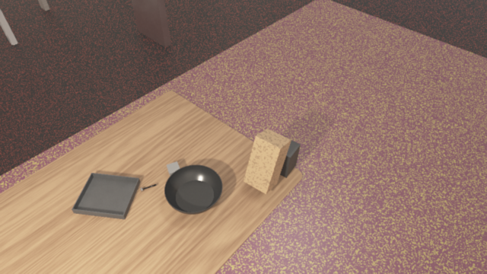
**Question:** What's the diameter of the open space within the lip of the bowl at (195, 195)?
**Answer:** 10 centimetres.

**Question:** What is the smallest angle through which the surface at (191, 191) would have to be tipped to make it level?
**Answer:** 0°.

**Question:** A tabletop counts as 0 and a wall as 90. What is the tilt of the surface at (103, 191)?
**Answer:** 0°.

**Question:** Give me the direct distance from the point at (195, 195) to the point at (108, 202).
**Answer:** 15 centimetres.

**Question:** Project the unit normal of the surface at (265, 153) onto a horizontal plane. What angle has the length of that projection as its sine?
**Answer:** 70°.

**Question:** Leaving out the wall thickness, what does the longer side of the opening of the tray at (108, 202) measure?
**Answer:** 9 centimetres.

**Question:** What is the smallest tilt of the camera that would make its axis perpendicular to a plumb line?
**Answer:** 46°.

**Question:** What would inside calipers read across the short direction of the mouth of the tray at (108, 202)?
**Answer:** 7 centimetres.

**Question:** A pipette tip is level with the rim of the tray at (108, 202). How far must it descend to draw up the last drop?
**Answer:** 1 centimetre.

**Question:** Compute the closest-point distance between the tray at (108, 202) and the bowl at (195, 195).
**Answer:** 6 centimetres.

